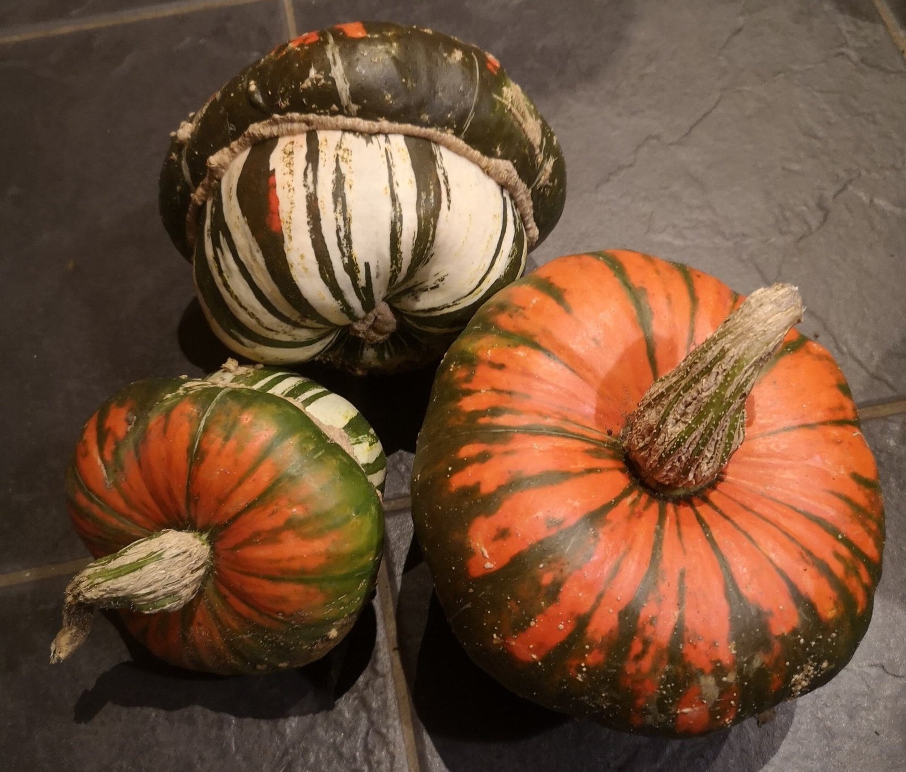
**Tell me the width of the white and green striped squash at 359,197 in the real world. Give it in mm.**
197 mm.

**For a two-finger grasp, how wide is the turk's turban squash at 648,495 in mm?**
229 mm.

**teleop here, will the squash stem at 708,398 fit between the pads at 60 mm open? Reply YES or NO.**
YES.

